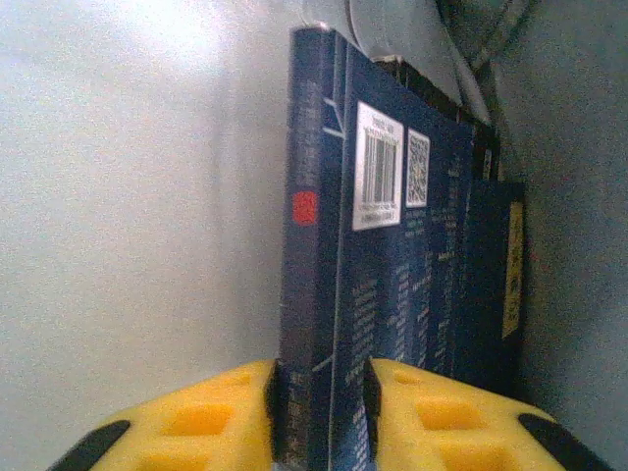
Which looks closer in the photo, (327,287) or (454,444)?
(454,444)

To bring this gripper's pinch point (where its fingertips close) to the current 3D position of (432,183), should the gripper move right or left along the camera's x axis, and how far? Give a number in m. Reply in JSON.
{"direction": "right", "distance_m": 0.042}

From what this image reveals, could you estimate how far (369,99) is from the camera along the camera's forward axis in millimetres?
98

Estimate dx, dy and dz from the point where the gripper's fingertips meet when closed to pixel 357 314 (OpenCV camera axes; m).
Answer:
(0.009, -0.014, 0.005)

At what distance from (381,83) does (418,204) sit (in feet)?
0.15

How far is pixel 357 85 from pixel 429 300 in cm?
9.2

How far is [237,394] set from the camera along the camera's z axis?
2.82 inches

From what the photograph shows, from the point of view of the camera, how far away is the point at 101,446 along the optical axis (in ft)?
0.18

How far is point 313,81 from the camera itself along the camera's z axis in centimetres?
8.0

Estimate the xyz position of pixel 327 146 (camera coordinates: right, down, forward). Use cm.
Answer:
(0.2, -1.9, 8.3)

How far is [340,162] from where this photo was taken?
0.09 meters

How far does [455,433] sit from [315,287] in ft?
0.12

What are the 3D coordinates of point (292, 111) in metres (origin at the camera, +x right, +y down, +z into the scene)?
(-0.005, -0.027, 0.082)

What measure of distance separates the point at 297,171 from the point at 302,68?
0.85 inches

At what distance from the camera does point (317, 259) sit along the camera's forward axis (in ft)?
0.27

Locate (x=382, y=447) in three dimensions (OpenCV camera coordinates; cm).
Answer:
(1.3, 4.3, 7.6)

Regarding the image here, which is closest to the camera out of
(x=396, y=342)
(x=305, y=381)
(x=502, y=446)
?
(x=502, y=446)

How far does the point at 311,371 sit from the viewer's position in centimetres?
8.0

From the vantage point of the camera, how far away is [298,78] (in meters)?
0.08

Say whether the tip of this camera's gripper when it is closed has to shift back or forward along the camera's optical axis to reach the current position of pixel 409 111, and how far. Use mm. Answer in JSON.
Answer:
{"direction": "forward", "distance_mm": 28}

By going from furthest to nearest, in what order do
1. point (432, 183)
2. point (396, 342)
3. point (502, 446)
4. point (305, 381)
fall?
point (432, 183)
point (396, 342)
point (305, 381)
point (502, 446)

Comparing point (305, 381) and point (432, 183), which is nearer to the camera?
point (305, 381)

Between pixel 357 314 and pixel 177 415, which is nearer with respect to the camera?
pixel 177 415

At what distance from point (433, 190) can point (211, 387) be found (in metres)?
0.11

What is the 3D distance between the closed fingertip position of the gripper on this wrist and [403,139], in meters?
0.07

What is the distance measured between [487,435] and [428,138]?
10.5 cm

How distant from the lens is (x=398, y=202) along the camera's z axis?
0.393 ft
